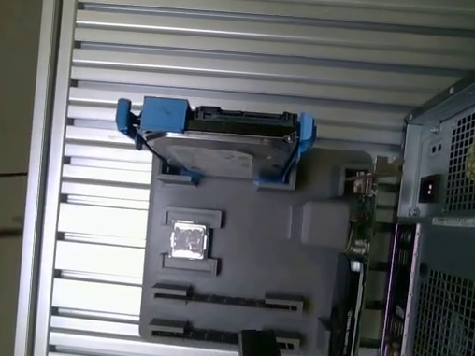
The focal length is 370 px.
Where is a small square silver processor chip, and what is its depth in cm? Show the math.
Position in the image: (188, 235)
Opposite edges: (170, 239), (206, 242)
Apparent span = sqrt((206 - 170)^2 + (242 - 239)^2) = 36 px
True span ≈ 3.5 cm
Depth = focal length * true span / apparent span = 370 * 3.5 / 36 = 36.0 cm
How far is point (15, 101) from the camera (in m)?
1.187
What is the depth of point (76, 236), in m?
0.383
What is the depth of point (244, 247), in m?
0.366
